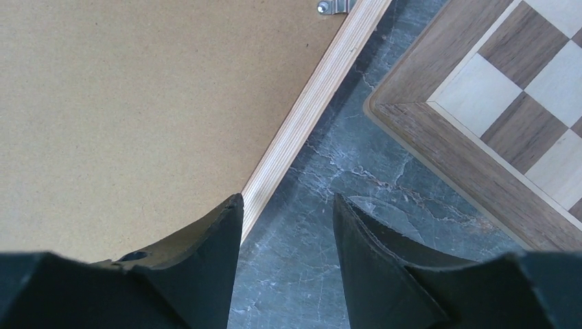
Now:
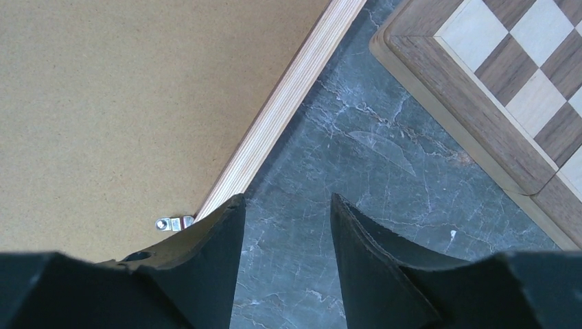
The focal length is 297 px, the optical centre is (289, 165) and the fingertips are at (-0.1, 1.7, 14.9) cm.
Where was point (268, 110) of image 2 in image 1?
[258, 172]
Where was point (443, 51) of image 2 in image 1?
[438, 117]
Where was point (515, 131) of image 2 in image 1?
[540, 203]
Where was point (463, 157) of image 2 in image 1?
[484, 223]
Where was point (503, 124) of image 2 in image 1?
[523, 194]
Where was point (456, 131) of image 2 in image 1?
[466, 197]
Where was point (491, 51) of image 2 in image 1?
[501, 112]
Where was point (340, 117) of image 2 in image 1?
[334, 182]
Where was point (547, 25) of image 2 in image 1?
[576, 79]
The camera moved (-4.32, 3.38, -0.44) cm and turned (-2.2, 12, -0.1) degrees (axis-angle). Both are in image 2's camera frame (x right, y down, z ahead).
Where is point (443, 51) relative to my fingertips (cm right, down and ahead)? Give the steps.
Same point in image 1: (438, 117)
Lens distortion: small
Corrected for the turn = (438, 117) rotated by (2.2, -12, 0.1) degrees = (367, 110)
Shift in x = 367 − 443 = -76 px
Pixels from centre = 367 − 289 = 78 px
Depth = (focal length × move right − pixels from centre × move ahead) / shift = (297 × (-4.32) − 78 × (-0.44)) / (-76) = (-1283.04 − (-34.32)) / (-76) = -1248.72 / (-76) = 16.4 cm
Right of the camera = (x − centre x) × depth / focal length = (443 − 289) × 16.4 / 297 = 8.5 cm
Down from the camera = (y − centre y) × depth / focal length = (51 − 165) × 16.4 / 297 = -6.3 cm
From the fingertips = (right, down, depth) − fingertips = (8.5, -6.3, 16.4) − (-0.1, 1.7, 14.9) = (8.6, -8.0, 1.5) cm
If I closed now, would that point be between the fingertips? no
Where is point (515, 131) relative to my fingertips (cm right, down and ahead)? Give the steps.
Same point in image 1: (540, 203)
Lens distortion: small
Corrected for the turn = (540, 203) rotated by (2.2, -12, 0.1) degrees = (448, 187)
Shift in x = 448 − 515 = -67 px
Pixels from centre = 448 − 289 = 159 px
Depth = (focal length × move right − pixels from centre × move ahead) / shift = (297 × (-4.32) − 159 × (-0.44)) / (-67) = (-1283.04 − (-69.96)) / (-67) = -1213.08 / (-67) = 18.1 cm
Right of the camera = (x − centre x) × depth / focal length = (515 − 289) × 18.1 / 297 = 13.8 cm
Down from the camera = (y − centre y) × depth / focal length = (131 − 165) × 18.1 / 297 = -2.1 cm
From the fingertips = (right, down, depth) − fingertips = (13.8, -2.1, 18.1) − (-0.1, 1.7, 14.9) = (13.9, -3.8, 3.2) cm
If I closed now, would that point be between the fingertips? no
